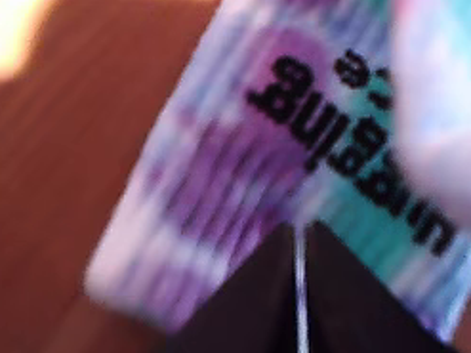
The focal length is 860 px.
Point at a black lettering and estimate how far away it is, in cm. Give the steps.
Location: (281, 98)
Endpoints: (264, 111), (300, 62)
Size in the image = √((300 − 264)² + (111 − 62)²) = 61 px
Real size ≈ 1.3 cm
Distance from the camera = focal length × real size ÷ size in the image = 860 × 1.3 ÷ 61 = 18.3 cm
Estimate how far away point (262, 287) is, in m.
0.108
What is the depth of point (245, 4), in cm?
17.2
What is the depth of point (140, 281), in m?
0.156
